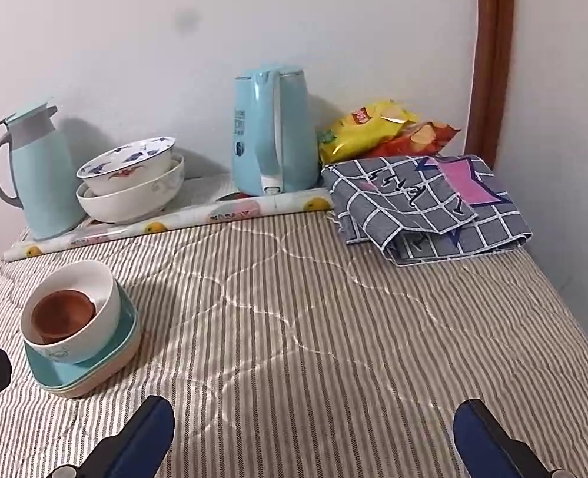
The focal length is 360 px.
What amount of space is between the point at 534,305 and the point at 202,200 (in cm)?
53.9

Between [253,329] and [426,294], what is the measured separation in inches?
7.98

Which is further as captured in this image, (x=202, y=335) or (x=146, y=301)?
(x=146, y=301)

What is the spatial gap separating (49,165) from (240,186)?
0.354 m

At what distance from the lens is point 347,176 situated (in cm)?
50.7

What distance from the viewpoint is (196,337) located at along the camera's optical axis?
37.1 centimetres

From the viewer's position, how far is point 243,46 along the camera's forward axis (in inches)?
23.33

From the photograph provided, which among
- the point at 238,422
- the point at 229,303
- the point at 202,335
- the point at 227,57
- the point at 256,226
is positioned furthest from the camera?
the point at 227,57

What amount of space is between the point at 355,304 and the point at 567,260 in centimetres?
41.2

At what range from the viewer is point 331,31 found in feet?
1.942

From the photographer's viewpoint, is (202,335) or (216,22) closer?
(202,335)

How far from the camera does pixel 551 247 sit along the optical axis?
0.535 m

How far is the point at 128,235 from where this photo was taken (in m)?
0.535

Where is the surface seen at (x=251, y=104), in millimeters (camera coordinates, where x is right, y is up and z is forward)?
(-65, 203, 515)

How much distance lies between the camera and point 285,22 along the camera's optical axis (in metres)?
0.575

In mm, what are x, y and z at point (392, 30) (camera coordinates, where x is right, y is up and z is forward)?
(176, 408, 595)

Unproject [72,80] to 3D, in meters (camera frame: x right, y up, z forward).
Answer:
(-0.428, 0.326, 0.563)

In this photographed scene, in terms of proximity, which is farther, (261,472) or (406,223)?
(406,223)

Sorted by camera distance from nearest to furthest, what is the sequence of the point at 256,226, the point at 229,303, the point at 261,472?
the point at 261,472
the point at 229,303
the point at 256,226

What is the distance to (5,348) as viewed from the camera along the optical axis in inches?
14.40

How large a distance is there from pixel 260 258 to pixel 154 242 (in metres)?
0.176

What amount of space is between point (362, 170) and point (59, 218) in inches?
20.91

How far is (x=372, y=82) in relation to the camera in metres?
0.651
